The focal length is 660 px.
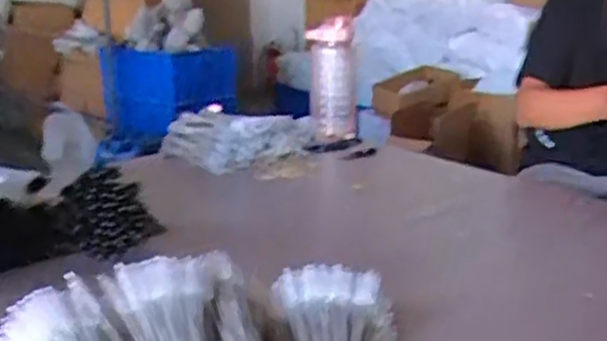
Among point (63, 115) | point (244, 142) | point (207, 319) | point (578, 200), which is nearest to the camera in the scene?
point (207, 319)

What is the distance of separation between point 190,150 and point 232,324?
0.809 meters

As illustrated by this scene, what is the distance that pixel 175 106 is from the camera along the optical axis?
2.907 m

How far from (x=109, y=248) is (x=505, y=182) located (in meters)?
0.747

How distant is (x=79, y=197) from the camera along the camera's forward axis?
0.871 metres

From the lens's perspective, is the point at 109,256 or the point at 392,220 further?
the point at 392,220

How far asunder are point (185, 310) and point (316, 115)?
3.294 ft

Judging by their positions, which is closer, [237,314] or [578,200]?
[237,314]

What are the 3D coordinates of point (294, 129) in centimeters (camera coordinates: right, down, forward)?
(-2.1, -8.9, 144.3)

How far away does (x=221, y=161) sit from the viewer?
4.416 feet

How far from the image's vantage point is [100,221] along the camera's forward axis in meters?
0.890

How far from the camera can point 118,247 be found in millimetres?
911

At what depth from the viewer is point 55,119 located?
2.779m

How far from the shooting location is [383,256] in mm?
1039

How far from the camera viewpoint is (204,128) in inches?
55.13

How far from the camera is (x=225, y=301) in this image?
668 millimetres

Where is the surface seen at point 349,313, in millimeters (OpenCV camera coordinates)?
(48, 150, 688)

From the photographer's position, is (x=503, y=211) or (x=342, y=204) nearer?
(x=503, y=211)

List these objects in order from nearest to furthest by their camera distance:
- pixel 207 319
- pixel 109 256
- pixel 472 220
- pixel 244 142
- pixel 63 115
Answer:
pixel 207 319
pixel 109 256
pixel 472 220
pixel 244 142
pixel 63 115

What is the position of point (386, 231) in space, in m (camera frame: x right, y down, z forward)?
(0.136, 0.100, 1.080)

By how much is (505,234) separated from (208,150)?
0.633m

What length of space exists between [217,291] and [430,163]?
0.768 meters

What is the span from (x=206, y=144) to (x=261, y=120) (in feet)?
0.408
